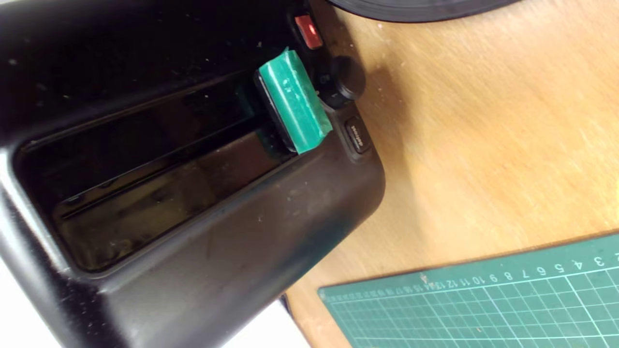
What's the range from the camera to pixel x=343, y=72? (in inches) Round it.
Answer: ~10 inches.
